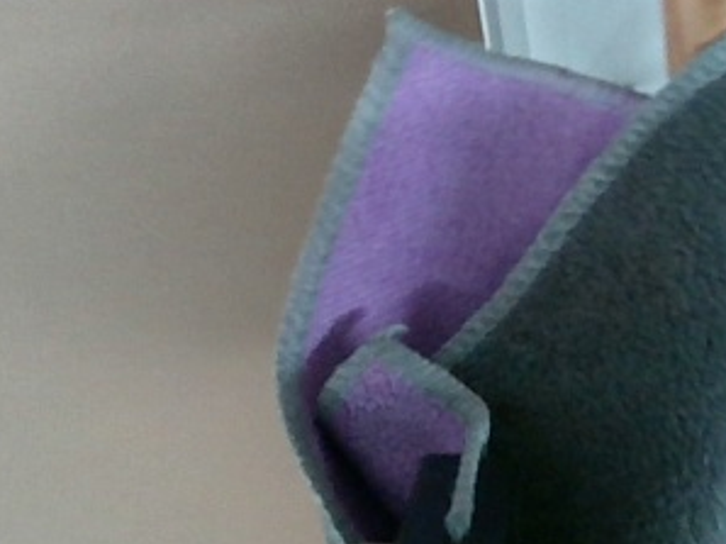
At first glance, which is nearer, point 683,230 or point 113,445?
point 683,230

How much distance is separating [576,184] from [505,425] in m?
0.043

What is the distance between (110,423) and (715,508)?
0.945ft

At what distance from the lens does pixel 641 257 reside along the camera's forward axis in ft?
0.506

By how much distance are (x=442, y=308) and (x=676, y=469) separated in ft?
0.167

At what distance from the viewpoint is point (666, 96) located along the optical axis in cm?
15.7

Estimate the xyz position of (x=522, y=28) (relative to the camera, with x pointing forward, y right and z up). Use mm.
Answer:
(293, 51, 78)

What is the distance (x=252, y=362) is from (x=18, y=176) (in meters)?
0.106

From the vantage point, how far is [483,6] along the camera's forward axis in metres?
0.290

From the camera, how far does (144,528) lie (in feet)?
1.396

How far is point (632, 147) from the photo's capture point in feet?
0.510

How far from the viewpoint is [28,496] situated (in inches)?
16.35

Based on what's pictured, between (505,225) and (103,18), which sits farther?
(103,18)

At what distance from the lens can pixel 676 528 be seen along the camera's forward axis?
0.490 ft

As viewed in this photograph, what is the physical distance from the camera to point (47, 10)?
0.302m

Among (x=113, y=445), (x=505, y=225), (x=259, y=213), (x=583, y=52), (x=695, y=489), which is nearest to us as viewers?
(x=695, y=489)

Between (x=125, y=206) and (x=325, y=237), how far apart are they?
0.579 feet

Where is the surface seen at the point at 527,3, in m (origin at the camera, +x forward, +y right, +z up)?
(0.288, 0.051, 0.084)

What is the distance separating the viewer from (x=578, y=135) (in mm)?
175

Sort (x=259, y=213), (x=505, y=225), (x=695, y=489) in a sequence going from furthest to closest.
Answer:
(x=259, y=213) → (x=505, y=225) → (x=695, y=489)

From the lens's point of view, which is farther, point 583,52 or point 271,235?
point 271,235

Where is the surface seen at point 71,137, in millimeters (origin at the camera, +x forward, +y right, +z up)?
(326, -94, 45)

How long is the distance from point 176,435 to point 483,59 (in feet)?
0.842
